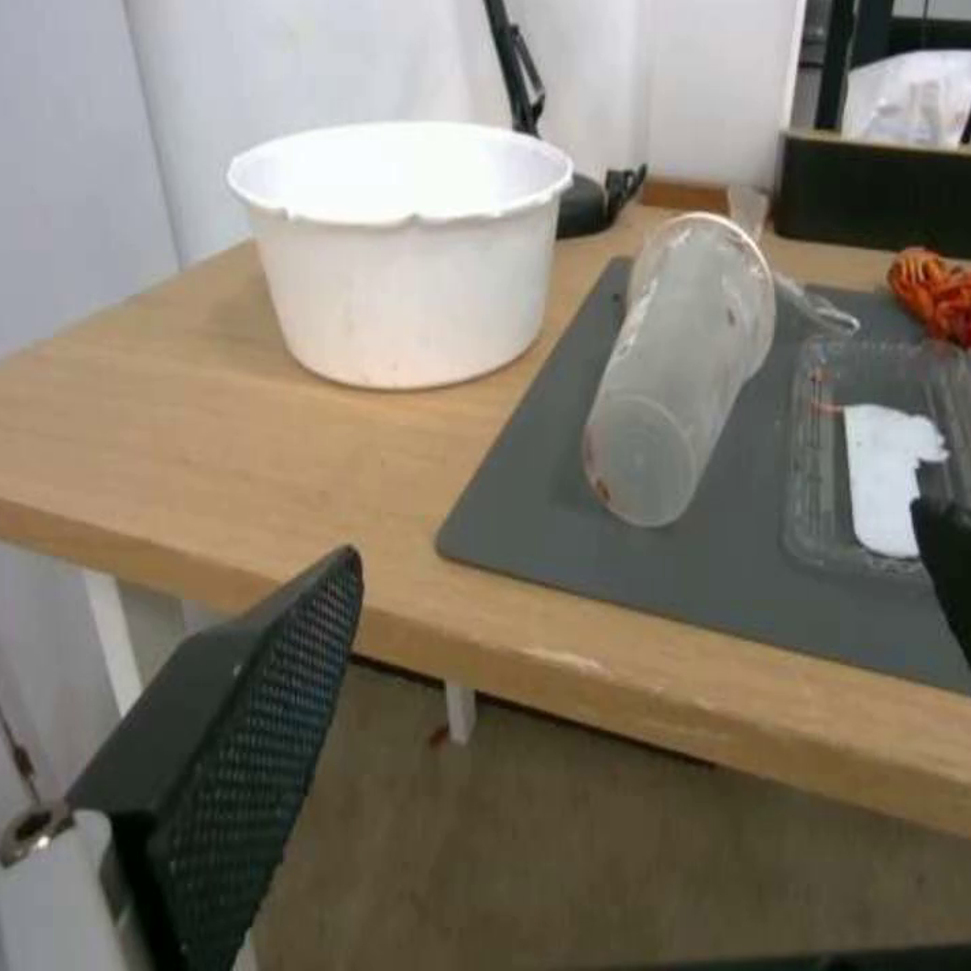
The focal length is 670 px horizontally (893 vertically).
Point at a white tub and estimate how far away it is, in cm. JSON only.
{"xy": [402, 231], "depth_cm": 36.4}
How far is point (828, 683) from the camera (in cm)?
25.7
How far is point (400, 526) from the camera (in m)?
0.325
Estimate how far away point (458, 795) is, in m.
1.133
